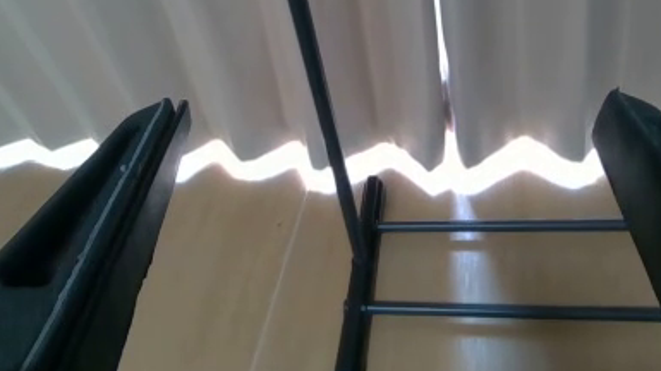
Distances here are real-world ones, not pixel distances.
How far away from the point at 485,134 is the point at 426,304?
354mm

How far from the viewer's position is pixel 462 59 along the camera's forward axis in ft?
3.194

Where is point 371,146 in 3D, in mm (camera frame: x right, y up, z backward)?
(91, 85, -1196)

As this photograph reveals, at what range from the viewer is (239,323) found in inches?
40.37

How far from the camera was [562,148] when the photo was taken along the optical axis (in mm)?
1070

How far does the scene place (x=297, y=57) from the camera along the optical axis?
3.364ft

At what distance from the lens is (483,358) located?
2.906ft

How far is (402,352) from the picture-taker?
36.29 inches

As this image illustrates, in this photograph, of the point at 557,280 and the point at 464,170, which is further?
the point at 464,170

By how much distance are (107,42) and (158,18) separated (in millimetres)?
127

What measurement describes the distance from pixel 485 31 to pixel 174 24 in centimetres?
58.6

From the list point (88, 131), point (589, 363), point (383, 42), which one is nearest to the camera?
point (589, 363)

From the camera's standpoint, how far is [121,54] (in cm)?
114.9

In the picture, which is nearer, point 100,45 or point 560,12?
point 560,12

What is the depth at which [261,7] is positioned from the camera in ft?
3.344

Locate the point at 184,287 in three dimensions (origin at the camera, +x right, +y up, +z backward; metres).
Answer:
(-0.274, -0.191, -1.108)

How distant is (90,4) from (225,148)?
0.415 m

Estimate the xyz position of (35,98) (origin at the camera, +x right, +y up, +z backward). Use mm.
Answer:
(-684, 205, -1330)

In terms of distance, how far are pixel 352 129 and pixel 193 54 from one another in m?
0.355

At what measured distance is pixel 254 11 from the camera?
3.378 ft

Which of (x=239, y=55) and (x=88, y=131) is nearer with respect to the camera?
(x=239, y=55)

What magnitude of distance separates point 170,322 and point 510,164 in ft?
2.340

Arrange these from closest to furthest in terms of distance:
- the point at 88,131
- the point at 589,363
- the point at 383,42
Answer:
the point at 589,363 → the point at 383,42 → the point at 88,131
